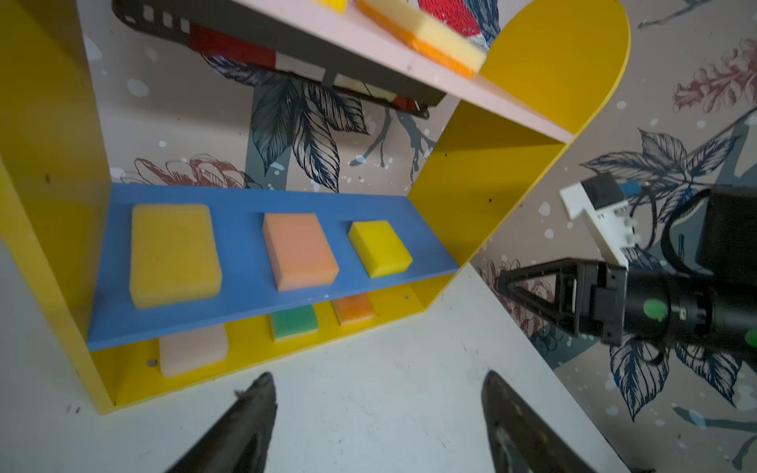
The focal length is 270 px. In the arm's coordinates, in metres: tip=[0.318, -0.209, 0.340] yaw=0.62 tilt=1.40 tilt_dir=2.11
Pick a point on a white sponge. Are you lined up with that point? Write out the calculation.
White sponge: pixel (191, 354)
Where the gripper would land if it went straight down: below the picture
Offset right in the picture ≈ -0.121 m
Offset up in the picture ≈ 0.133 m
Picture right, in the arm's axes = (cos(yaw), sin(yaw)) = (cos(0.62), sin(0.62)) = (0.814, 0.581)
Picture up, in the arm's axes = (-sin(yaw), cos(yaw)) = (-0.581, 0.814)
Move = offset right × picture right + offset up × picture up = -0.121 × (0.814, 0.581) + 0.133 × (-0.581, 0.814) = (-0.176, 0.038) m
Goal = tip + move = (0.318, -0.209) + (-0.176, 0.038) = (0.142, -0.171) m
Length of the move = √((-0.176)² + 0.038²) = 0.180 m
Lined up (within 0.02 m)? 0.180 ≥ 0.02, so no
